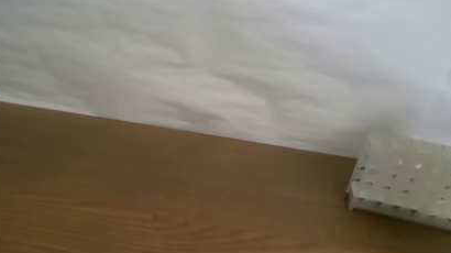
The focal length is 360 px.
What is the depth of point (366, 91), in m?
0.563
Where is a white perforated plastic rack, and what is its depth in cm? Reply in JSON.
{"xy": [428, 183], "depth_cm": 43.0}
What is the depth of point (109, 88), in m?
0.624
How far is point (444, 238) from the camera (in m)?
0.437
